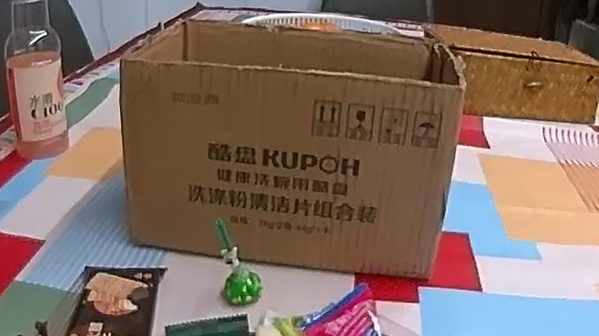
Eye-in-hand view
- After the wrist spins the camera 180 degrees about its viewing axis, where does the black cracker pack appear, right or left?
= right
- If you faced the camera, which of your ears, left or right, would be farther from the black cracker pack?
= left
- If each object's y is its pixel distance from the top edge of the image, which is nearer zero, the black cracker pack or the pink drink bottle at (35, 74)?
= the pink drink bottle
